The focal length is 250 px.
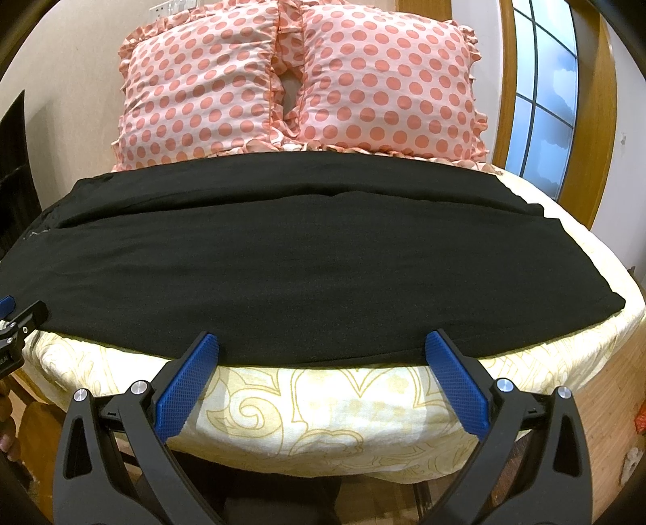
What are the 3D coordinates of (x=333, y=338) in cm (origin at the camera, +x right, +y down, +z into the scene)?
(0.5, 3.5, 11.2)

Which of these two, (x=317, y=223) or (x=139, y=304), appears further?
(x=317, y=223)

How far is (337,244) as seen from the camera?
0.17 metres

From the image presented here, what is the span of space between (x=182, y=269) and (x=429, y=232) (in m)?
0.18

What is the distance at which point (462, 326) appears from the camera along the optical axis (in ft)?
0.38

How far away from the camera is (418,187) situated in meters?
0.24

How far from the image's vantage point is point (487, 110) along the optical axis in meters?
0.50

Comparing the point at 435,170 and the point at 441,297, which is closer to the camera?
the point at 441,297

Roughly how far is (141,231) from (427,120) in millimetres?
469

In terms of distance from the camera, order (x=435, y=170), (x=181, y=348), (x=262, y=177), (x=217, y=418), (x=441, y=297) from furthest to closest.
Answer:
1. (x=435, y=170)
2. (x=262, y=177)
3. (x=441, y=297)
4. (x=181, y=348)
5. (x=217, y=418)

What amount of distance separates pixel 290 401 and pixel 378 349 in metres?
0.04

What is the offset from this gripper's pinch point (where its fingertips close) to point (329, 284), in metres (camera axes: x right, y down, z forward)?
(0.003, -0.025, 0.010)

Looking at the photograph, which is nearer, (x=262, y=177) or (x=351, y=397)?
(x=351, y=397)

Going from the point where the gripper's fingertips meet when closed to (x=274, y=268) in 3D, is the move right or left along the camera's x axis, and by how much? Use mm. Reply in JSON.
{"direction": "left", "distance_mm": 30}

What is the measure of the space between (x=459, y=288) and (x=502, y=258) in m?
0.07

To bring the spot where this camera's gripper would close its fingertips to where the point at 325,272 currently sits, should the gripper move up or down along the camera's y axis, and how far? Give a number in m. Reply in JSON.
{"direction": "up", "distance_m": 0.031}

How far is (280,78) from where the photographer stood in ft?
1.44

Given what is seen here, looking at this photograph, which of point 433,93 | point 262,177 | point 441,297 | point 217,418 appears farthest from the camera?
point 433,93

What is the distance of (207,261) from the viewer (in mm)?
157

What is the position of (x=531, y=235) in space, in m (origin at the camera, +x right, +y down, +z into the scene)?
(0.223, -0.030, 0.195)

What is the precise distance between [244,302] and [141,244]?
132mm

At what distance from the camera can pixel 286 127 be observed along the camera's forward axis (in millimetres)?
445

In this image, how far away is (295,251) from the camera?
165 mm

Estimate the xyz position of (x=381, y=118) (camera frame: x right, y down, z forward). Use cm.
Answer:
(10.5, -25.7, 37.9)

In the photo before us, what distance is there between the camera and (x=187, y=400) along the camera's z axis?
72mm

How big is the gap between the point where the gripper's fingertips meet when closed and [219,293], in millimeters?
63

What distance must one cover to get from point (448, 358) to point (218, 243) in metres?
0.16
